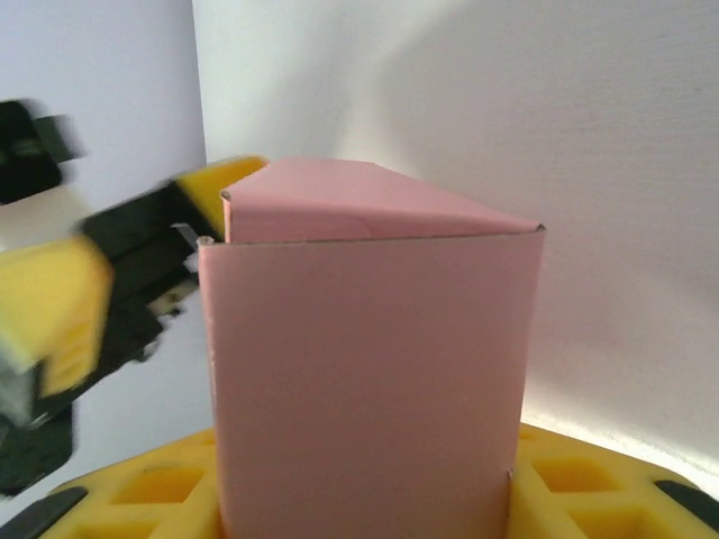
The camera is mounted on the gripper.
Input: Could you figure out which of the spot at column 256, row 112 and the spot at column 690, row 387 is farther away?
a) the spot at column 256, row 112 b) the spot at column 690, row 387
Output: a
Input: How much distance separates the camera from the spot at column 348, row 465?
a) 4.0 centimeters b) 6.1 centimeters c) 9.2 centimeters d) 2.7 centimeters
Output: b
Input: How far are the spot at column 647, row 147 and the spot at column 348, row 465 from each other?
a) 11.3 centimeters b) 7.1 centimeters c) 17.9 centimeters
Output: a
